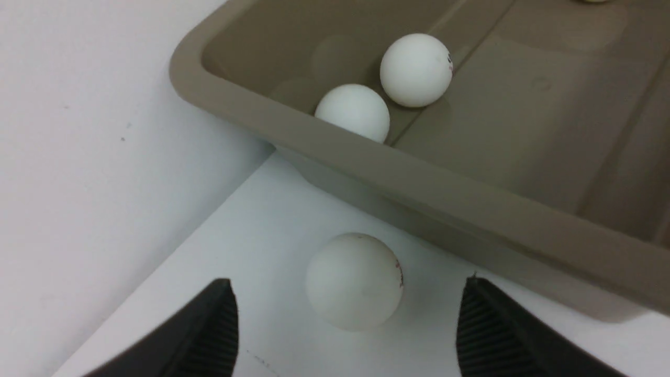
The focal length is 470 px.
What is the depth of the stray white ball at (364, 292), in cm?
18.3
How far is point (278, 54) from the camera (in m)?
0.22
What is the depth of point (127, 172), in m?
0.21
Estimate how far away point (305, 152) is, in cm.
14.1
